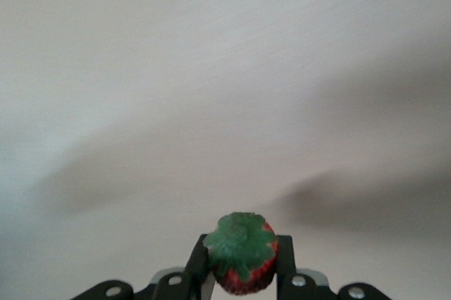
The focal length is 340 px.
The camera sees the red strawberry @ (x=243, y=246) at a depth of 0.138 m.
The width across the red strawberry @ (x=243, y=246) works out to 0.029 m.
